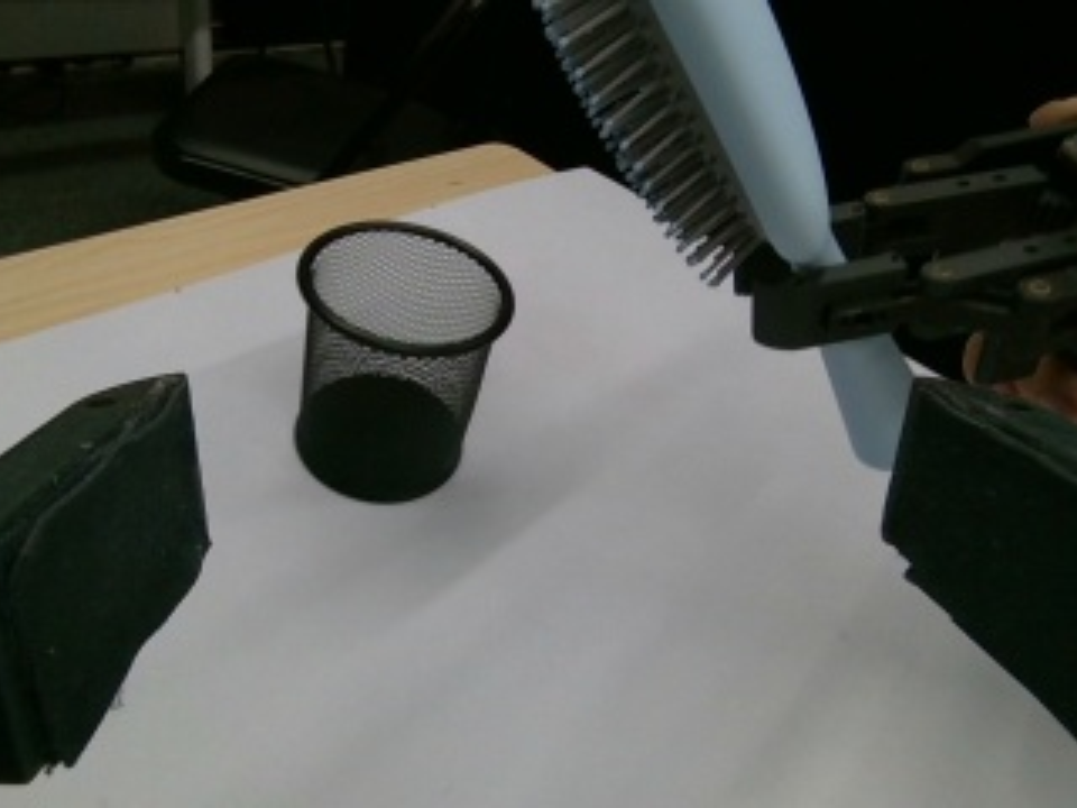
Input: The brush or the cup, which one's closer?
Output: The brush
Input: the cup how wide
Output: 0.076 m
Input: how long is the cup
Output: 0.127 m
